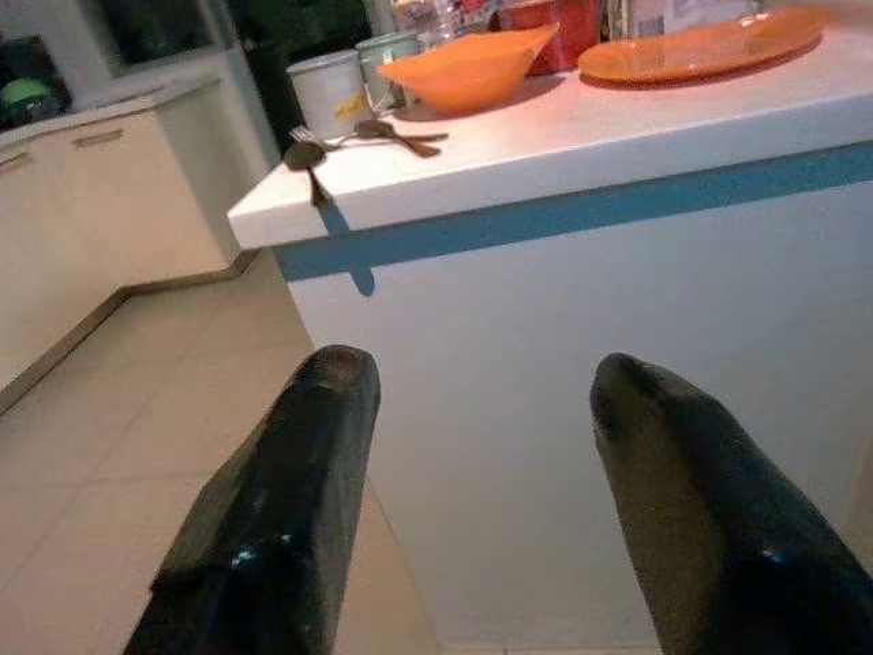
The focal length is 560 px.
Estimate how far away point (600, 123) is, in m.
0.438
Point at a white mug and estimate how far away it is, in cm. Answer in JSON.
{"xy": [326, 90], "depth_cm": 59.2}
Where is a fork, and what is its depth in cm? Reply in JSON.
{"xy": [326, 143], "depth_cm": 57.6}
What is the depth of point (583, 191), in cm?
42.7
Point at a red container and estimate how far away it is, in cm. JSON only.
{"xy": [576, 38], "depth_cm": 63.9}
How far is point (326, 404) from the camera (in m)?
0.075
